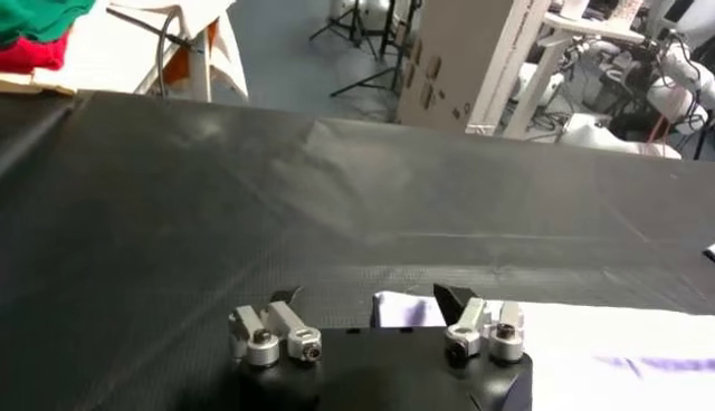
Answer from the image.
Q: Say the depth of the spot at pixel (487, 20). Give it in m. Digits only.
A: 1.103
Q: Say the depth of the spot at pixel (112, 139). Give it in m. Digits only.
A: 0.302
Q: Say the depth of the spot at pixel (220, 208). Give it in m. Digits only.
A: 0.268
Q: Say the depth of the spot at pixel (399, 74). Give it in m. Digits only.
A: 2.137
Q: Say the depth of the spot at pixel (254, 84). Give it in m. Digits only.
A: 2.191
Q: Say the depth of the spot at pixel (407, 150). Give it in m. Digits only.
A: 0.373
